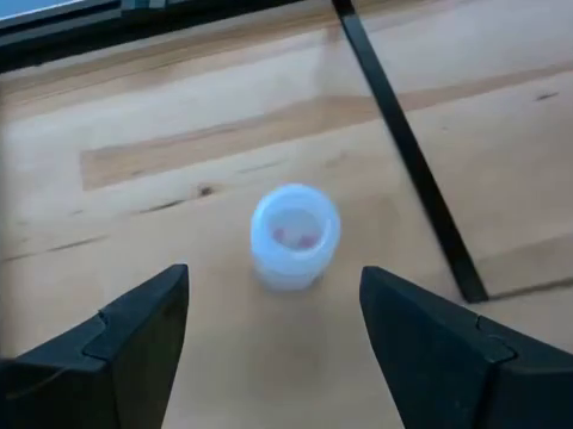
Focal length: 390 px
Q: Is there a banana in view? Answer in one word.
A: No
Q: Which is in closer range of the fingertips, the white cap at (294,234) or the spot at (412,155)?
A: The white cap
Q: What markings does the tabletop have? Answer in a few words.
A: Wood grain and dark knots
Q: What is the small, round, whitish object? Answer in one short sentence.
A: It is a small, translucent white cup-like container or cap.
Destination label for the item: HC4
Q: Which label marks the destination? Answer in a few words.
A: HC4
